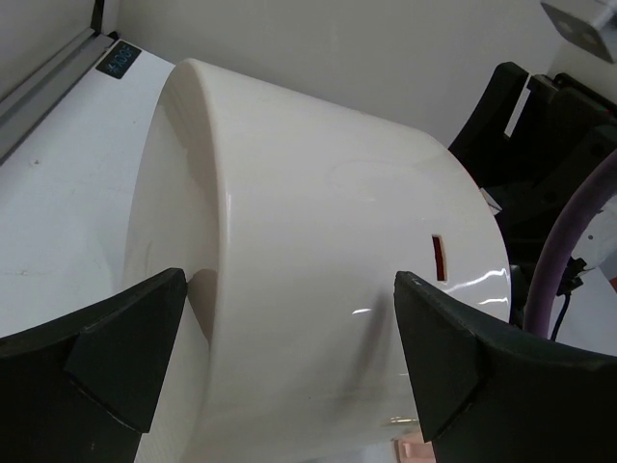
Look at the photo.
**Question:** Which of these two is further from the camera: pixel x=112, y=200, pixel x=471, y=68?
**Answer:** pixel x=471, y=68

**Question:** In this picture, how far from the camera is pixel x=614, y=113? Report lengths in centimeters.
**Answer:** 20.9 cm

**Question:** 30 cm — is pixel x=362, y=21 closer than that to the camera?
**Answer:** no

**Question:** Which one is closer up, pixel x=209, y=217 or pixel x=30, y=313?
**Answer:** pixel x=209, y=217

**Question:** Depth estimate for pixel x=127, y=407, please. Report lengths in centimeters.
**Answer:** 10.2 cm

